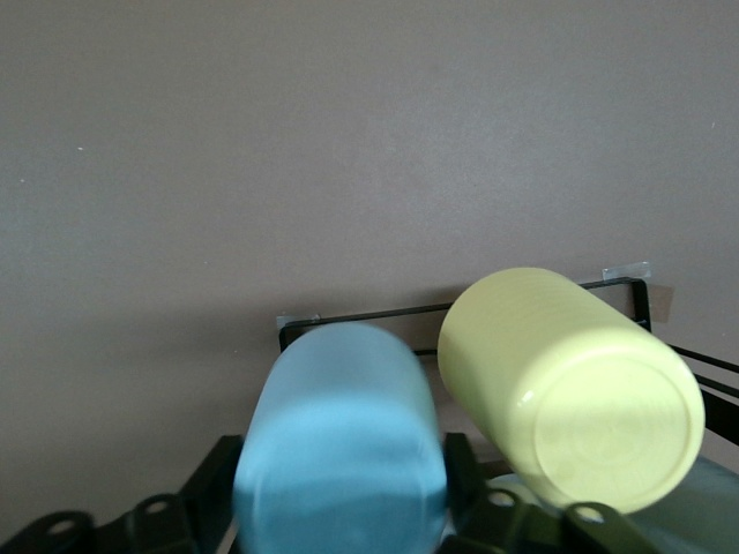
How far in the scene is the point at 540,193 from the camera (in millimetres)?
280

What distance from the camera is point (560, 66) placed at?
273mm

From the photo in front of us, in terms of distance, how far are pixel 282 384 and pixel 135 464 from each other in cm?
20.8

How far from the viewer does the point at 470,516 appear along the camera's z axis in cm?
10.5

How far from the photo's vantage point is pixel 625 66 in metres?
0.274

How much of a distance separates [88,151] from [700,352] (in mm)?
411

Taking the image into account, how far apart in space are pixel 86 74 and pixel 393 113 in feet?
0.608

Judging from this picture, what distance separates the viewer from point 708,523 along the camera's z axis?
0.530 feet

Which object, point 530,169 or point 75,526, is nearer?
point 75,526

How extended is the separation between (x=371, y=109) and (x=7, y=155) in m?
0.222

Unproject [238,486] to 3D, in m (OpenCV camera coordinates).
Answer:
(-0.036, 0.055, 0.120)

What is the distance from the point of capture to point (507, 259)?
28.3 centimetres

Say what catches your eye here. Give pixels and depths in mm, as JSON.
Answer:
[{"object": "yellow cup", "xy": [572, 386], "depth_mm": 129}, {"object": "light blue cup", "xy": [340, 444], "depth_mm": 119}]

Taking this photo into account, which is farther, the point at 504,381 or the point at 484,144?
the point at 484,144

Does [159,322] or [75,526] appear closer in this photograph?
[75,526]

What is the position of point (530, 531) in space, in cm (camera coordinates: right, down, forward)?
(3.7, 5.9, 10.5)

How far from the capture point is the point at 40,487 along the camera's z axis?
28.9cm

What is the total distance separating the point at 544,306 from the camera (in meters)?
0.157
